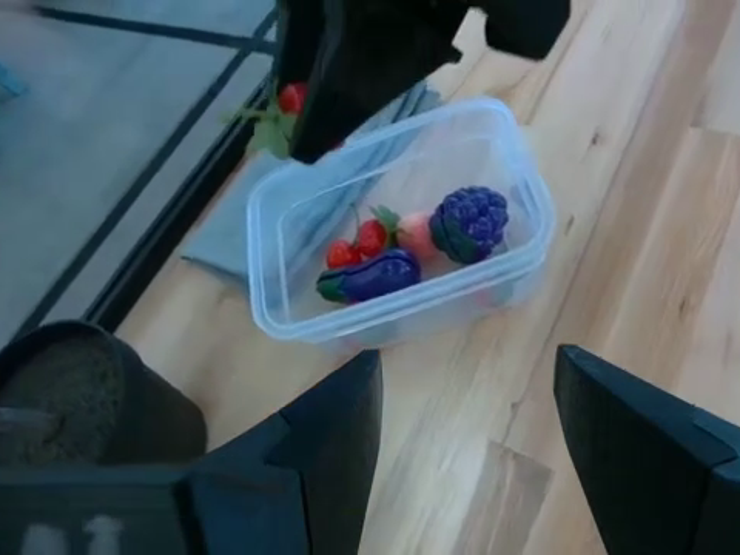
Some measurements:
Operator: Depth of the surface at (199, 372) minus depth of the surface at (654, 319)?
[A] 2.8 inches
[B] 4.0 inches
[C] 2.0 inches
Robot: B
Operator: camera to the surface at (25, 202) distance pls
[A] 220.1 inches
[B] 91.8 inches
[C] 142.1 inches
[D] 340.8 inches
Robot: B
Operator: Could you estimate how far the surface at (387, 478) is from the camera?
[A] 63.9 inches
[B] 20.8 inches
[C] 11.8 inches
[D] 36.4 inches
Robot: C
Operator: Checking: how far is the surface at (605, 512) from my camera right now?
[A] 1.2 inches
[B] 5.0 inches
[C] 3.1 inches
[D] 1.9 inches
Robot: C
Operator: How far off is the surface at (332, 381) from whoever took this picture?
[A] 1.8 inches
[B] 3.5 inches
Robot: B
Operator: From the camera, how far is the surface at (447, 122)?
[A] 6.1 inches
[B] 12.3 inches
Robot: B
